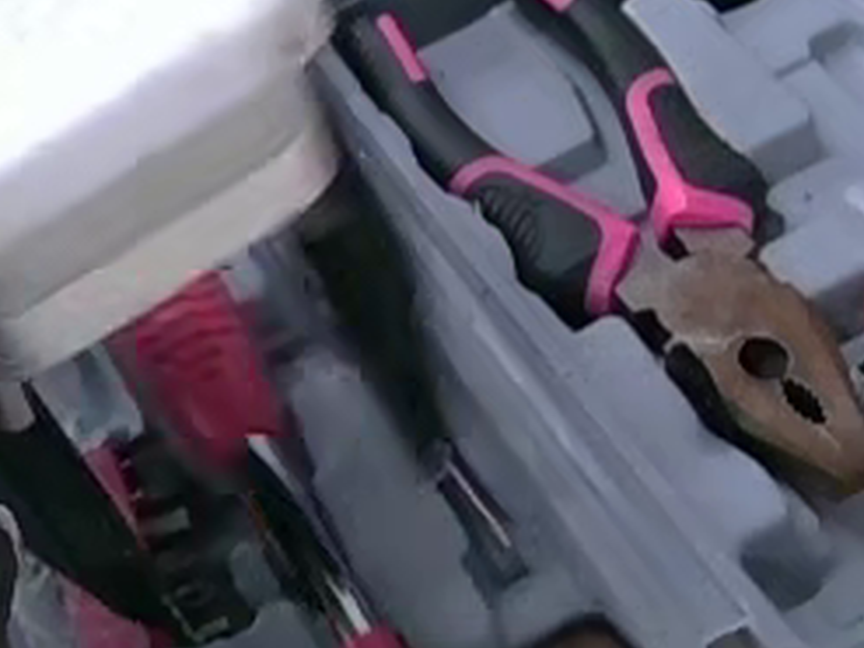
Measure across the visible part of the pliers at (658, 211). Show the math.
True size ~ 4.8 cm
Edge pixels: (551, 305), (731, 149)
Size in the image = sqrt((731 - 551)**2 + (305 - 149)**2) = 238 px
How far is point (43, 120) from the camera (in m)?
0.119
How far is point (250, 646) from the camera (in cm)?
23.1
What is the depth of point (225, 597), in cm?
24.2
